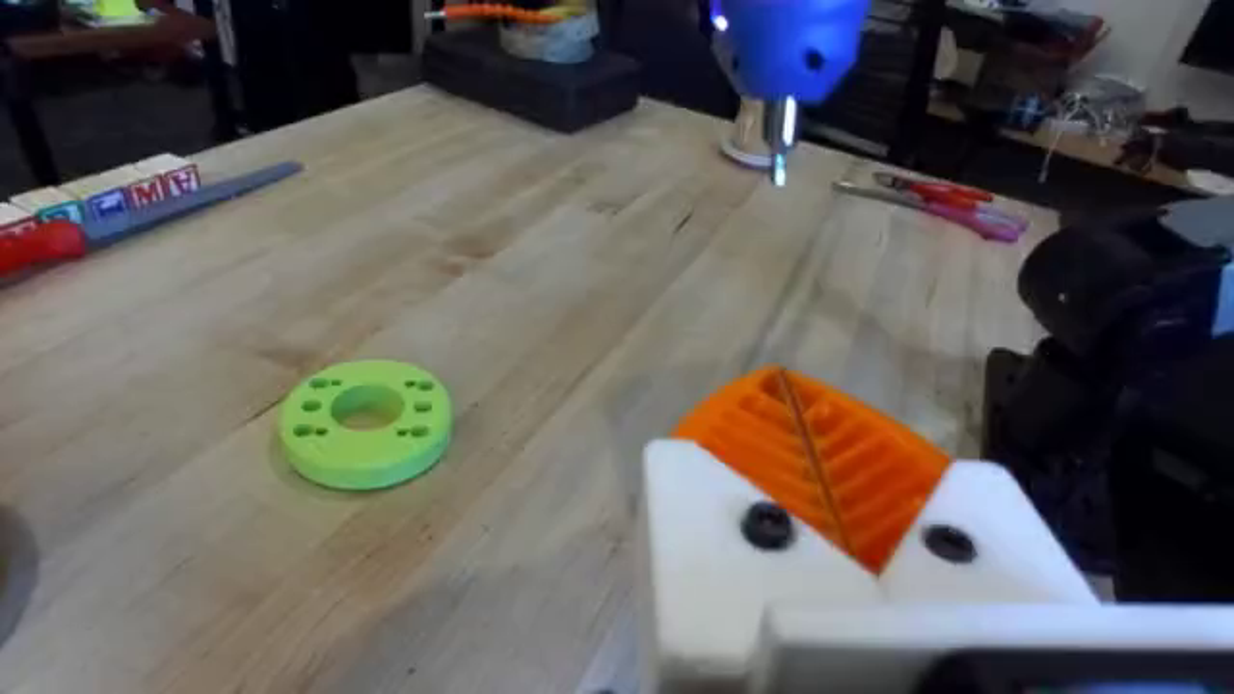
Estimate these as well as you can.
Any idea how wide the smooth green toy located at (367, 417) is?
Answer:
About 3.4 inches
Tell me the distance from the viewpoint to the smooth green toy located at (367, 417).
Answer:
About 15.6 inches
